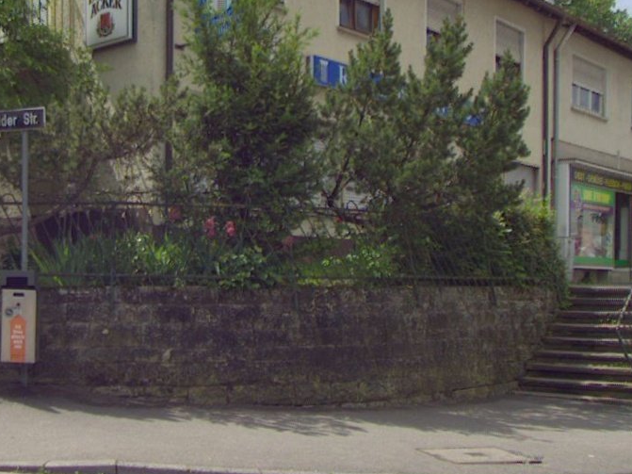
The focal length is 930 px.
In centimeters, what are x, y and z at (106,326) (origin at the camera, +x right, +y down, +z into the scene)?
(-213, 88, 939)

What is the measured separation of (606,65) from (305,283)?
19745 mm

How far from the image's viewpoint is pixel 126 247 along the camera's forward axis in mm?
9712

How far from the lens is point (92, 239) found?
10.4m

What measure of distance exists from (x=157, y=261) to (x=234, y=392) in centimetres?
154

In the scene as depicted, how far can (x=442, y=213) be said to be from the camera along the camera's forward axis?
40.8 ft

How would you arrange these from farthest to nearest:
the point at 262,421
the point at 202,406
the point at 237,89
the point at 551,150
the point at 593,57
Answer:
the point at 593,57, the point at 551,150, the point at 237,89, the point at 202,406, the point at 262,421

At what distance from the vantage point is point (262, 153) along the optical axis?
10371 mm

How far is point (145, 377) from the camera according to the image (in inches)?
367

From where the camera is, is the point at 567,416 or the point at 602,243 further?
the point at 602,243

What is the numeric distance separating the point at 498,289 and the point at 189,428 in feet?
21.2

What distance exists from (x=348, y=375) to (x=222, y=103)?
312 cm

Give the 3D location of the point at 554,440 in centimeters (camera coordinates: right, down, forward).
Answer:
(201, 172, 879)

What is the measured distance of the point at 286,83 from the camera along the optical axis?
33.7ft

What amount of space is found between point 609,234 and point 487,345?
51.5 feet

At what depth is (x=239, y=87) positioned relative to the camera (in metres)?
10.7

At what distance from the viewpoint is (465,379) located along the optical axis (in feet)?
39.4

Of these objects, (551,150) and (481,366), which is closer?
(481,366)

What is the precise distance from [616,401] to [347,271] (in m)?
3.53

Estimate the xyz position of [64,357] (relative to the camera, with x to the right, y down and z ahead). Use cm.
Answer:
(-255, 119, 925)

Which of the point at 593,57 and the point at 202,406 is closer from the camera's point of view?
the point at 202,406

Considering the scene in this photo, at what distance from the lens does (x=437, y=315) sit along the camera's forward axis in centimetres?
1183

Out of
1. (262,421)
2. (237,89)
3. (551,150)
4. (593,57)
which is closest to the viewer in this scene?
(262,421)
